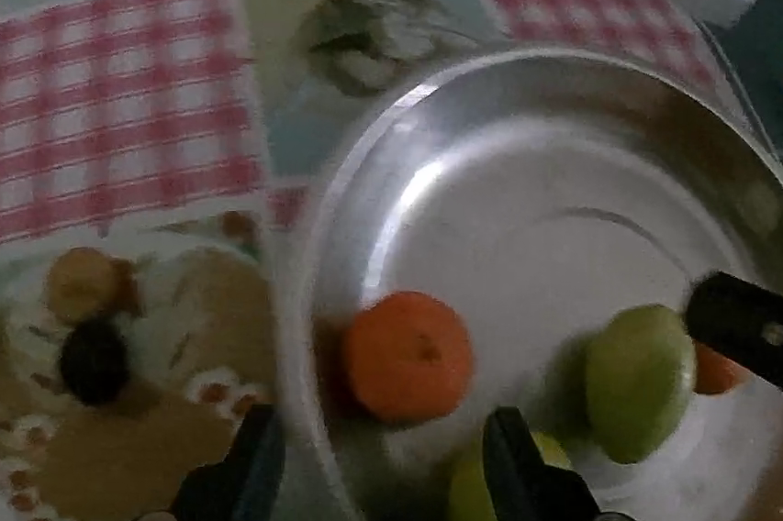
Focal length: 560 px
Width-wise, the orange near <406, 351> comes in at 3.8 centimeters.
